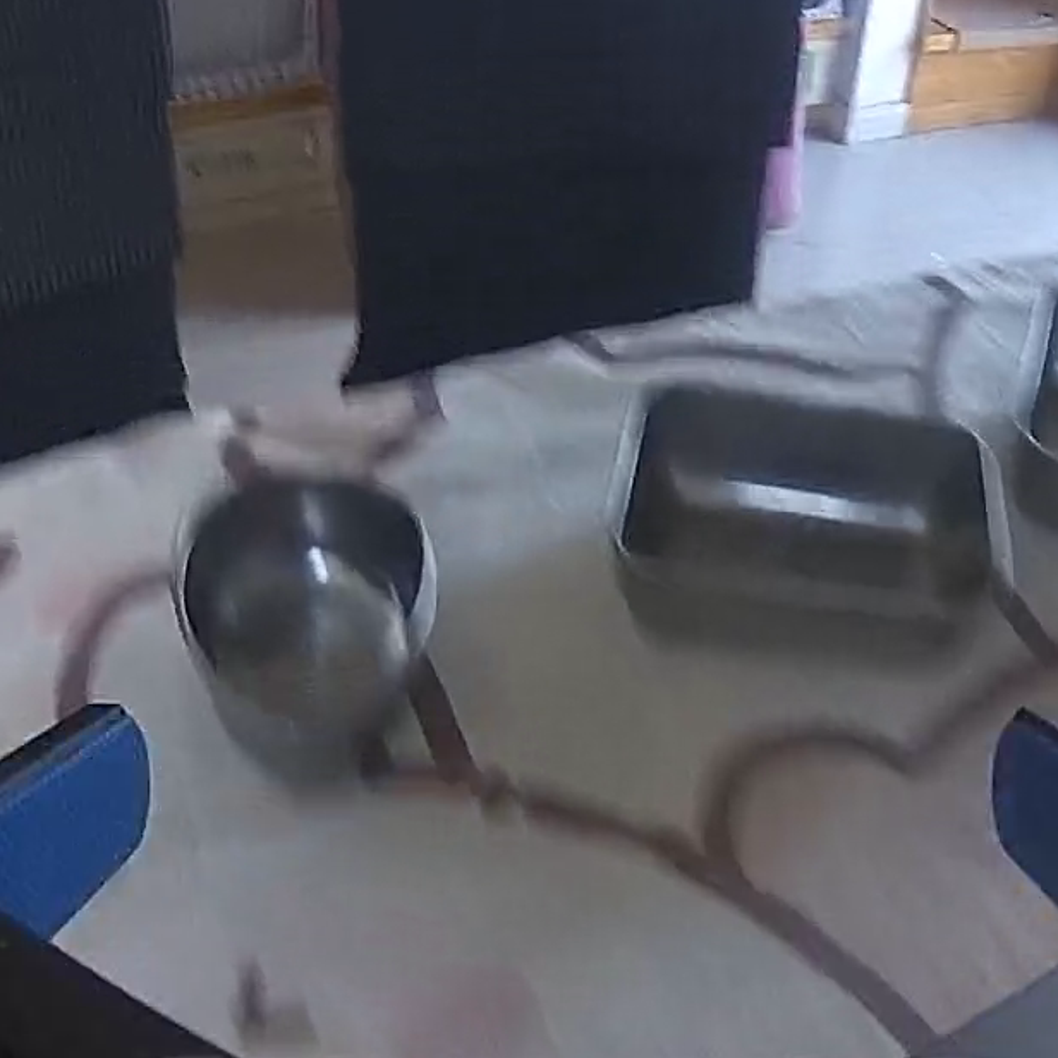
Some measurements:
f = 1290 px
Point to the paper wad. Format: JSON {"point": null}
How much is the width of the round steel bowl (meters)? Format: JSON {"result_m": 0.081}
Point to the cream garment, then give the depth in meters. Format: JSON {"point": null, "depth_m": null}
Quick question, how long is the rectangular steel tray near (802,514) (meters)? Format: JSON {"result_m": 0.140}
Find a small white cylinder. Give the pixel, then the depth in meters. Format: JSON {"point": null, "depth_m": null}
Depth estimate for the cloth-covered table near (574,883), please. Report lengths in meters. Format: JSON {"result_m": 0.368}
